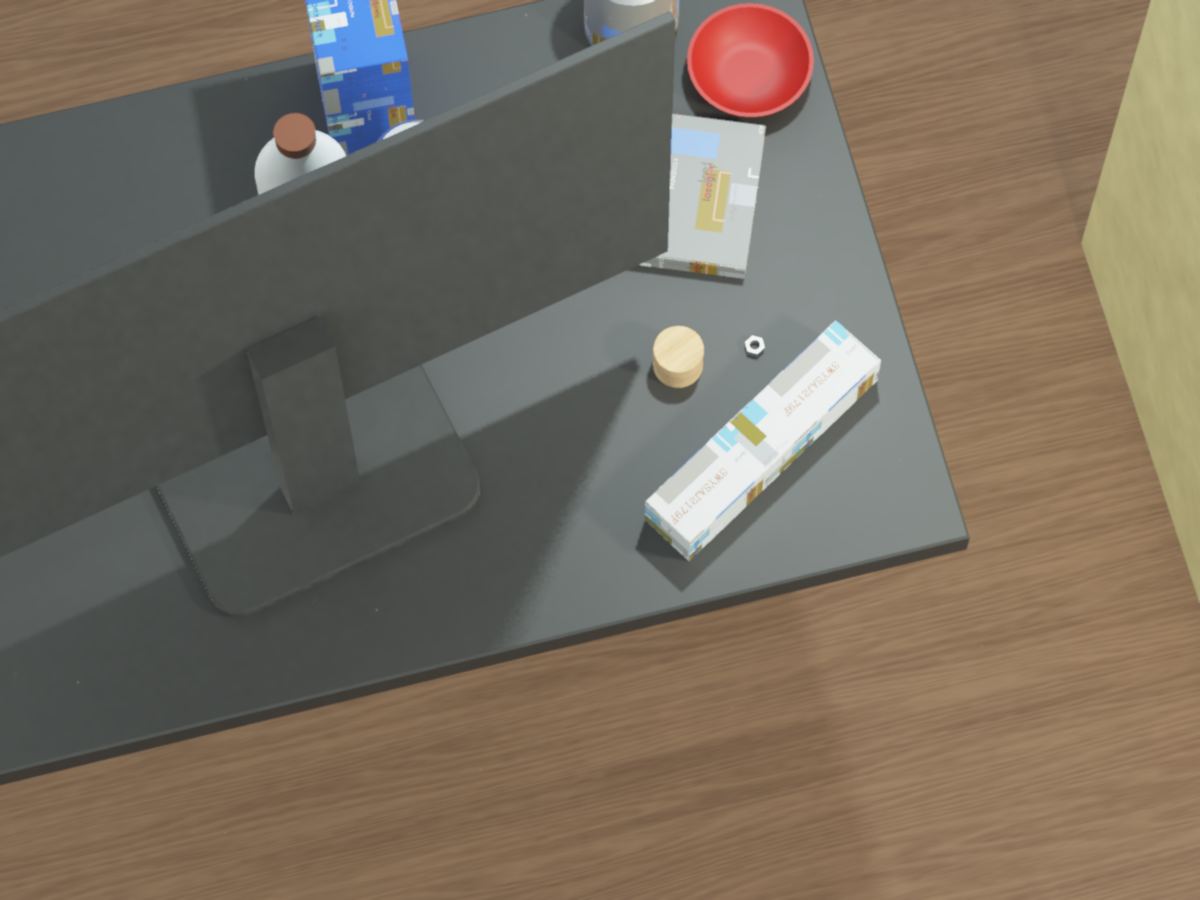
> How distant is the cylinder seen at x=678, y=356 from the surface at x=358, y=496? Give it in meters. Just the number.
0.26
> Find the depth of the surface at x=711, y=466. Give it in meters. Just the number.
2.75
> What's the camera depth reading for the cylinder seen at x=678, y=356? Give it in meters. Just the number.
2.80
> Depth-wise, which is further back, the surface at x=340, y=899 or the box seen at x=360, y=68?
surface at x=340, y=899
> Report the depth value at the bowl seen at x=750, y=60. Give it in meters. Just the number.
2.91
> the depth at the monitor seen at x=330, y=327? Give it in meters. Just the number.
2.57
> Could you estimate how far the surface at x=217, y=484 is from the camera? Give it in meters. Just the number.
2.78
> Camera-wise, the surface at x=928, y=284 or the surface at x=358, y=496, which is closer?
surface at x=358, y=496
